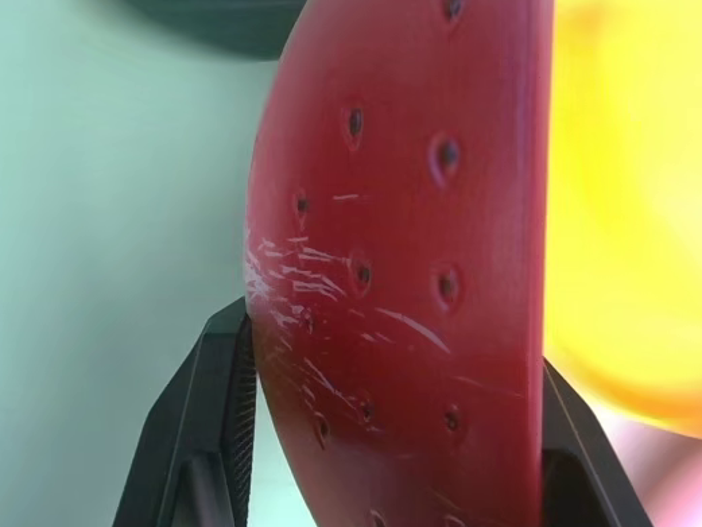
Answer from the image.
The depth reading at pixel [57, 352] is 6.5 inches.
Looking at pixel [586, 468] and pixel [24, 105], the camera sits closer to pixel [586, 468].
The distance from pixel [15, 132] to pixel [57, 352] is 2.9 inches.
